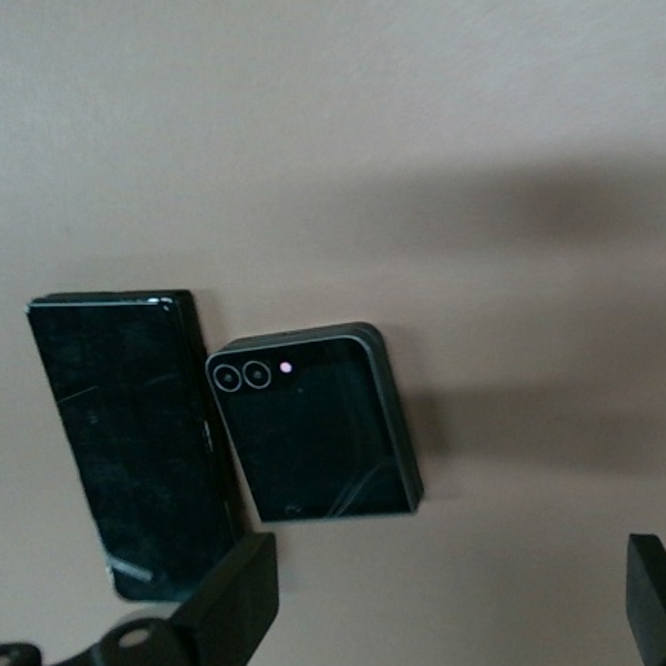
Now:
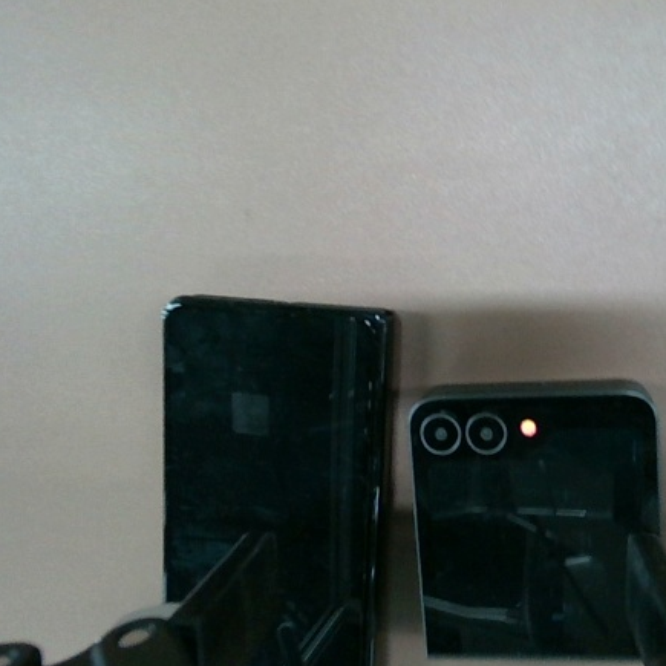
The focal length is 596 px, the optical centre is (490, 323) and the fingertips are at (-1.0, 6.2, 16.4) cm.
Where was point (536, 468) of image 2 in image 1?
[298, 395]
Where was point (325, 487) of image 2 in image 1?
[167, 420]
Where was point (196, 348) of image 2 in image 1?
[55, 335]
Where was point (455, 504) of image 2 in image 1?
[252, 423]
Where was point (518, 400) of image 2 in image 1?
[272, 349]
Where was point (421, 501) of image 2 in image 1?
[230, 423]
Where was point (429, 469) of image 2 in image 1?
[228, 401]
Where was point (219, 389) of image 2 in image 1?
[78, 362]
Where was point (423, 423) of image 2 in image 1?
[214, 371]
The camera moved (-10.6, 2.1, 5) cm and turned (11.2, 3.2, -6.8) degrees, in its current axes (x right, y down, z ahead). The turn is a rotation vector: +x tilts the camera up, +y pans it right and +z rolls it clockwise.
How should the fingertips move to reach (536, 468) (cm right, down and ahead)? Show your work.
In image 1: (298, 395)
Lens distortion: small
With the camera's turn undone = (298, 395) rotated by (-11.2, -3.2, 6.8) degrees = (237, 493)
Parallax in x = 237 - 536 = -299 px
Pixels from centre = 237 - 490 = -253 px
Depth = (focal length * move right - pixels from centre * move ahead) / parallax = (596 * (-10.6) - (-253) * 5) / (-299) = (-6317.6 - (-1265)) / (-299) = -5052.6 / (-299) = 16.9 cm
Right of the camera = (x - centre x) * depth / focal length = (536 - 490) * 16.9 / 596 = 1.3 cm
Down from the camera = (y - centre y) * depth / focal length = (468 - 323) * 16.9 / 596 = 4.1 cm
Offset = (right, down, depth) - fingertips = (1.3, 4.1, 16.9) - (-1.0, 6.2, 16.4) = (2.3, -2.1, 0.5) cm
Between the fingers? no
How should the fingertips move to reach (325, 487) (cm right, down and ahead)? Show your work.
In image 1: (167, 420)
Lens distortion: small
With the camera's turn undone = (167, 420) rotated by (-11.2, -3.2, 6.8) degrees = (88, 505)
Parallax in x = 88 - 325 = -237 px
Pixels from centre = 88 - 490 = -402 px
Depth = (focal length * move right - pixels from centre * move ahead) / parallax = (596 * (-10.6) - (-402) * 5) / (-237) = (-6317.6 - (-2010)) / (-237) = -4307.6 / (-237) = 18.2 cm
Right of the camera = (x - centre x) * depth / focal length = (325 - 490) * 18.2 / 596 = -5.0 cm
Down from the camera = (y - centre y) * depth / focal length = (487 - 323) * 18.2 / 596 = 5.0 cm
Offset = (right, down, depth) - fingertips = (-5.0, 5.0, 18.2) - (-1.0, 6.2, 16.4) = (-4.0, -1.2, 1.8) cm
Between the fingers? no
